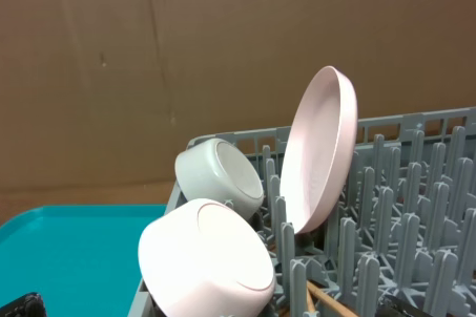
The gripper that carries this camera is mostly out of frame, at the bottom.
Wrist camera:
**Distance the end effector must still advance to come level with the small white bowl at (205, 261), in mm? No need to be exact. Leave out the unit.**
118

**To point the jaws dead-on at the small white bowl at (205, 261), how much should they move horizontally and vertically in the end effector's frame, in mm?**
left 3 / down 71

